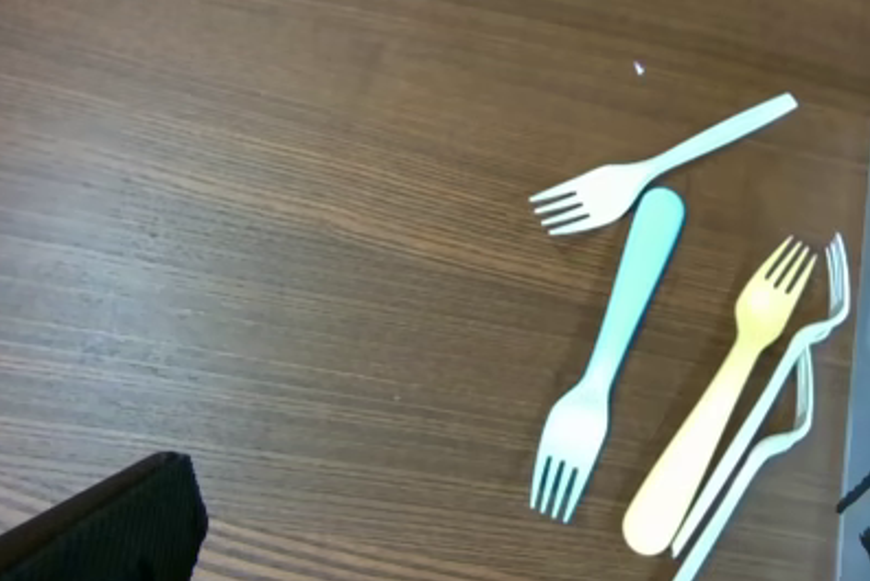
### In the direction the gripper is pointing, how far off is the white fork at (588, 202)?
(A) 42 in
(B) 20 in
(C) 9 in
(C) 9 in

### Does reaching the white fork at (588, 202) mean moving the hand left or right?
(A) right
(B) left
(A) right

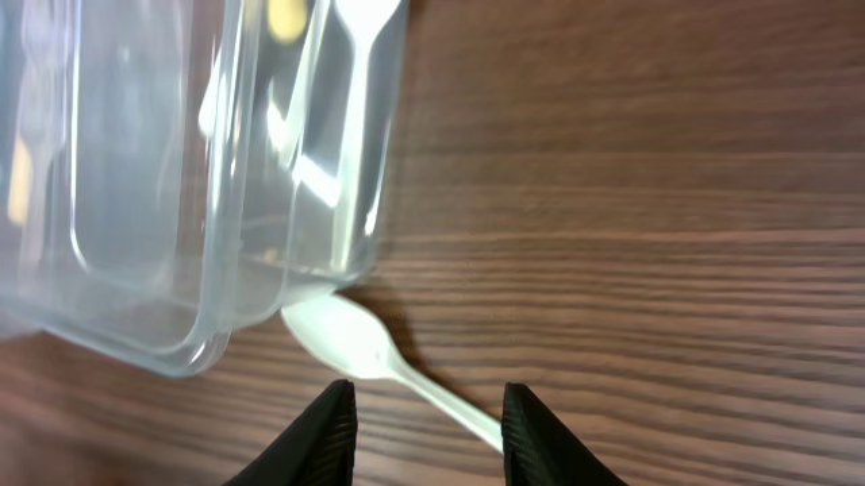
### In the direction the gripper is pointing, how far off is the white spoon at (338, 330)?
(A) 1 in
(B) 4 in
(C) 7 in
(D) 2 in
(B) 4 in

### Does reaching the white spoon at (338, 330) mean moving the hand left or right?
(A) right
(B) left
(B) left

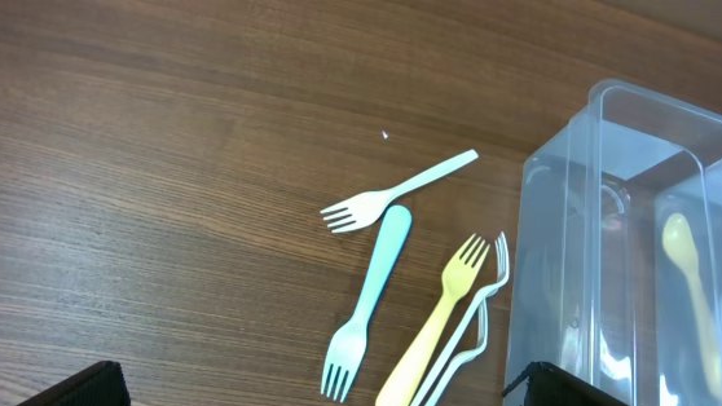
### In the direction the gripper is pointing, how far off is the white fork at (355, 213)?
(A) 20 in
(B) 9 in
(B) 9 in

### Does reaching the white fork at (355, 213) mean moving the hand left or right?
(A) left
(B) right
(B) right

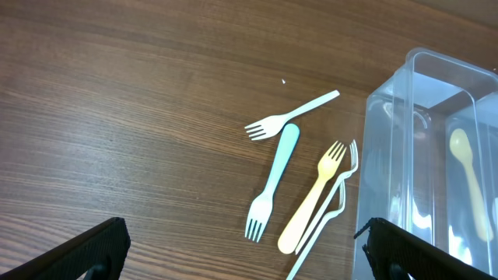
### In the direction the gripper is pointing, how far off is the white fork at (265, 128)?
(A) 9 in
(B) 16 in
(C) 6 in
(A) 9 in

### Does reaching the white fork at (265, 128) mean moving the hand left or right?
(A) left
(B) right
(B) right

